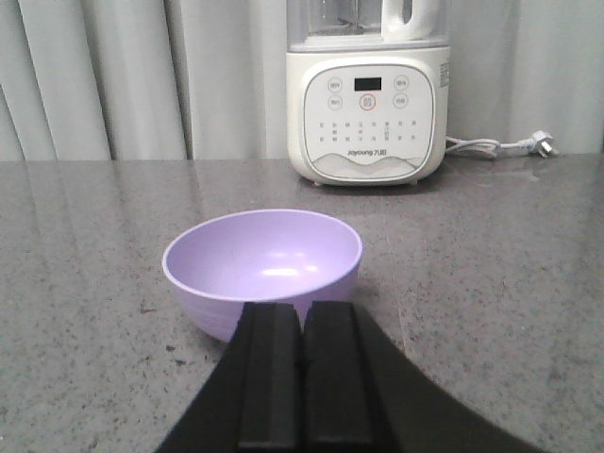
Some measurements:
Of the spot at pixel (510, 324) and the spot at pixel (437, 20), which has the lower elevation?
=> spot at pixel (510, 324)
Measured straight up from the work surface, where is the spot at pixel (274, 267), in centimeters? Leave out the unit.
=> 2.4
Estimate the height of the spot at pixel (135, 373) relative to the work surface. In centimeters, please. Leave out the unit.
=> 0.0
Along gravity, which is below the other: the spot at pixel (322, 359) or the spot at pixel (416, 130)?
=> spot at pixel (416, 130)
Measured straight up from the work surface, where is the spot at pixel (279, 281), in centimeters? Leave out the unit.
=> 1.9
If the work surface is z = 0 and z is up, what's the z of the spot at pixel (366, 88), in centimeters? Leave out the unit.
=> 12.9
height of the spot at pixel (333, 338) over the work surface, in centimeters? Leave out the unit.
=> 13.8
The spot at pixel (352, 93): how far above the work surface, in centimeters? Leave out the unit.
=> 12.4
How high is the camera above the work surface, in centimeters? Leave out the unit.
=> 19.7
